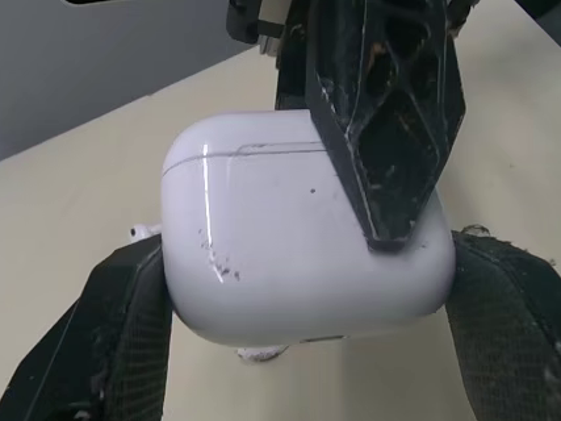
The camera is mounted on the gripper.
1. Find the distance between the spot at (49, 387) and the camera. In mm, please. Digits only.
61
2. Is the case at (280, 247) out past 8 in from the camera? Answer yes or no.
No.
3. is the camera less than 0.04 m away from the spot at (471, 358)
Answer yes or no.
No.
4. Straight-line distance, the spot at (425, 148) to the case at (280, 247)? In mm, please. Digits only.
28
